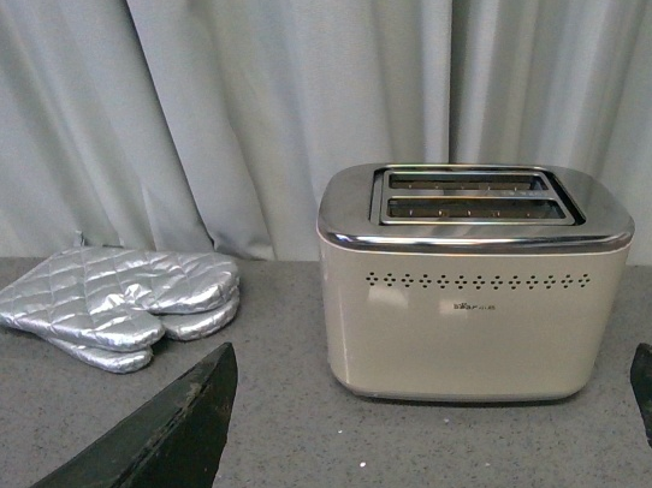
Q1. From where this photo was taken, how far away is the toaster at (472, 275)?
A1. 13.9in

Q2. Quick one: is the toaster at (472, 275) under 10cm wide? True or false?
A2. False

